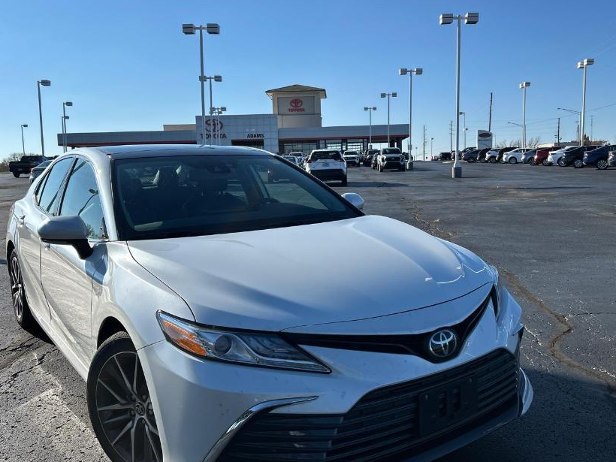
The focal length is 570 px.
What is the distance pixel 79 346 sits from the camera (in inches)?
123

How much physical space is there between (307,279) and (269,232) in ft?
2.40

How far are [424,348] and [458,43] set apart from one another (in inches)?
1168

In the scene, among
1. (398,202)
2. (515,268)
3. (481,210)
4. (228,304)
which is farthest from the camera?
(398,202)

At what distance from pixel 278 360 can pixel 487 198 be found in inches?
619

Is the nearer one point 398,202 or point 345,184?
point 398,202

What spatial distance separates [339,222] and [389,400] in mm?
1442

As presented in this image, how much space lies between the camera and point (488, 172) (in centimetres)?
3531

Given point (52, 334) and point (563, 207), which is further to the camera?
point (563, 207)

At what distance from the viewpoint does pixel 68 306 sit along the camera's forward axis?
10.6 ft

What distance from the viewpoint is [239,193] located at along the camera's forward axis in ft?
12.0

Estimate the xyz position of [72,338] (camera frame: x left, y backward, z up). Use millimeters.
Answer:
(1348, -3242, -614)

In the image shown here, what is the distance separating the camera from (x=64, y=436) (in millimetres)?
3115

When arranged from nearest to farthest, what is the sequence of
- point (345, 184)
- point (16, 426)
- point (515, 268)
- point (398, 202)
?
1. point (16, 426)
2. point (515, 268)
3. point (398, 202)
4. point (345, 184)

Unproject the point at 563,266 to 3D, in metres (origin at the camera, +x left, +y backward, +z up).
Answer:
(-3.17, -7.06, -0.44)

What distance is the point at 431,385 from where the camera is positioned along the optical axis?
7.10 feet

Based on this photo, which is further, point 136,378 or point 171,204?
point 171,204

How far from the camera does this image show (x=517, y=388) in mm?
2598

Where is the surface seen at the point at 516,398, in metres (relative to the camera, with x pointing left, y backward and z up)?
(-0.94, -2.58, -0.76)

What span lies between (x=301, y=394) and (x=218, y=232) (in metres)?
1.25

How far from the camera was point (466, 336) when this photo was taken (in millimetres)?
2311

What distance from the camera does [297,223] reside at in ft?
10.8

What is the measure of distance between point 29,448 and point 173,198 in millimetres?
1533
